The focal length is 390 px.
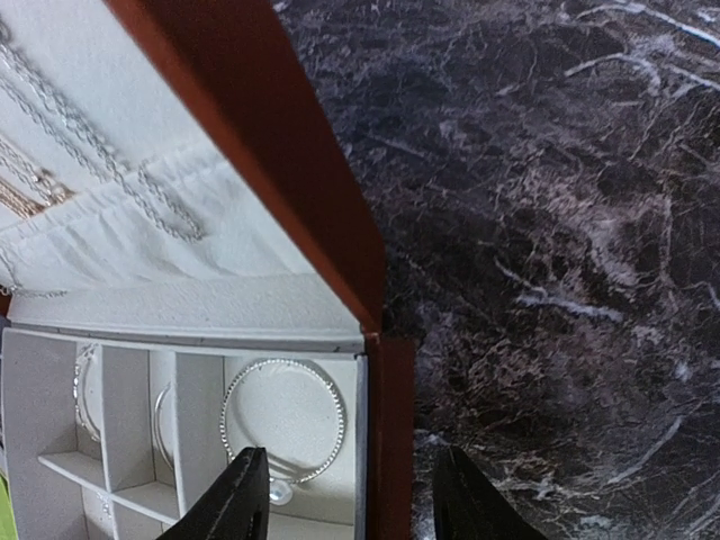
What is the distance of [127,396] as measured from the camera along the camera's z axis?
0.173 metres

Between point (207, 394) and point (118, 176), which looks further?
point (207, 394)

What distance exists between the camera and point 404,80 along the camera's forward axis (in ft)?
0.597

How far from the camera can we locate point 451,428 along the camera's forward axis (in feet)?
0.474

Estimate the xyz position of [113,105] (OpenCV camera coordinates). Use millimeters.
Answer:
(-43, -30, 57)

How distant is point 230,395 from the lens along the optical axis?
17.1 cm

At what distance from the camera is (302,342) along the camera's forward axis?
10.8 cm

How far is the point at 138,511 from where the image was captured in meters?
0.139

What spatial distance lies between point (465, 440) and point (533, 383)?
0.118 ft

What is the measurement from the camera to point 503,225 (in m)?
0.154

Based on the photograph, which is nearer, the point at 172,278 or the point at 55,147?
the point at 55,147

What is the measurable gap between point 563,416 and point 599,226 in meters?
0.081

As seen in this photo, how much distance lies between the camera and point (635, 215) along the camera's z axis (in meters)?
0.135

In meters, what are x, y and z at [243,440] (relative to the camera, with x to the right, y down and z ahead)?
(-0.051, 0.081, 0.167)

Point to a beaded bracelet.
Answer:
(284,419)

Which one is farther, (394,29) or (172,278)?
(394,29)

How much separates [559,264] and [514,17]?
5.58 inches

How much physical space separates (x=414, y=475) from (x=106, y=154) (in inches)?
6.13
